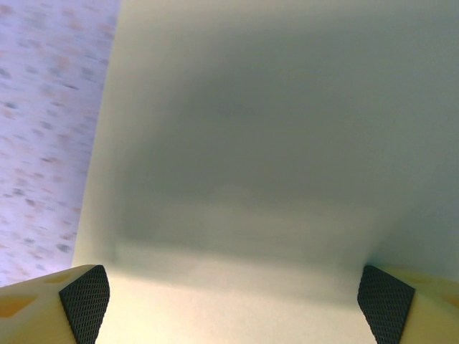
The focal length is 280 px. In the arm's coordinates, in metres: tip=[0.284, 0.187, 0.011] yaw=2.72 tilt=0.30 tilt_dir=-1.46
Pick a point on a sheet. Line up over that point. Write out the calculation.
Sheet: at (252, 143)
Going straight down, the gripper lands at: (237, 268)
Offset right in the picture ≈ 0.005 m
Offset up in the picture ≈ 0.044 m
Picture right, in the arm's axes = (cos(yaw), sin(yaw)) = (cos(2.72), sin(2.72)) = (-0.912, 0.409)
Picture up, in the arm's axes = (-sin(yaw), cos(yaw)) = (-0.409, -0.912)
Move = offset right × picture right + offset up × picture up = 0.005 × (-0.912, 0.409) + 0.044 × (-0.409, -0.912) = (-0.023, -0.038) m
Goal = tip + move = (0.284, 0.187) + (-0.023, -0.038) = (0.261, 0.149) m
Distance to move = √((-0.023)² + (-0.038)²) = 0.044 m
Lined up before moving (within 0.02 m)? 0.044 ≥ 0.02, so no
